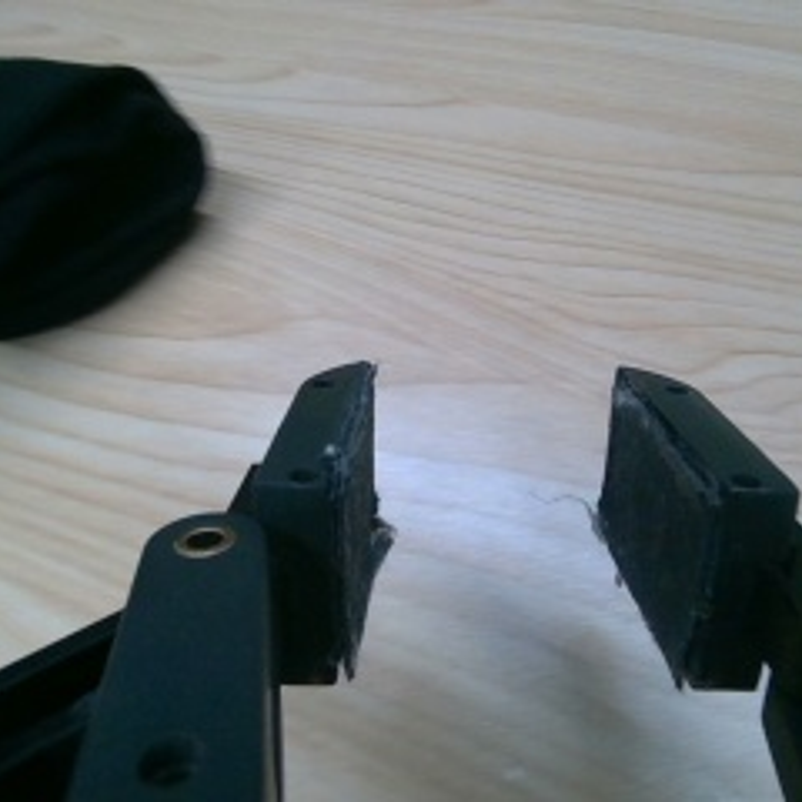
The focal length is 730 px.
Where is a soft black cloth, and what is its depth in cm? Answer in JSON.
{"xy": [18, 162], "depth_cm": 16.3}
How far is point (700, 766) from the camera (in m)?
0.111
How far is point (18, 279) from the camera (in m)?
0.164
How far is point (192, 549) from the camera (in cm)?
6.8
